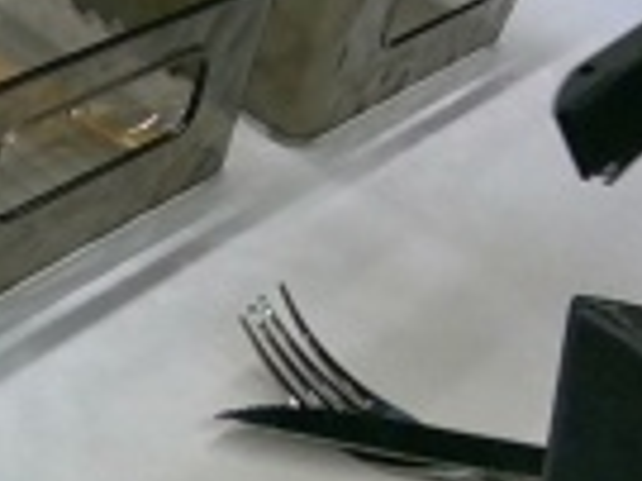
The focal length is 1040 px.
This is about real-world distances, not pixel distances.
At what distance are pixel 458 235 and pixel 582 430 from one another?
0.882 ft

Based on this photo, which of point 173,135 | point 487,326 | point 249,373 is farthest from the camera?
point 487,326

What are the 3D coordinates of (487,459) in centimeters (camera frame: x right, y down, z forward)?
(4.2, 5.7, 28.4)

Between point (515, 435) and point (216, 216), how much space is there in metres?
0.113

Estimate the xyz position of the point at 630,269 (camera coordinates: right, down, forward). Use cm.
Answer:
(10.1, 1.0, 38.1)

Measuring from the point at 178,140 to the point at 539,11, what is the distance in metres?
0.257

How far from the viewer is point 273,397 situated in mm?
289

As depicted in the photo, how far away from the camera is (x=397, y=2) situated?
0.373m

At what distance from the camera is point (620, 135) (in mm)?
234

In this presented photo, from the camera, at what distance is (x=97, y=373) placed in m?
0.275

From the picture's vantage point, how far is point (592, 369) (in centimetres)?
10.0

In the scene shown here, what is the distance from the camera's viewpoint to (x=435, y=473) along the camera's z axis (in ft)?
0.924

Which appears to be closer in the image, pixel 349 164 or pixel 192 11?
pixel 192 11

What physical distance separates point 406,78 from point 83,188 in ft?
0.570

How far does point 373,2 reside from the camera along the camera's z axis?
1.169ft

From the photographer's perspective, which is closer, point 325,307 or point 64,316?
point 64,316

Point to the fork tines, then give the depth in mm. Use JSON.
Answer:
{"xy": [306, 359], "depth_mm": 301}

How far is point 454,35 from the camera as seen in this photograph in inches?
17.08
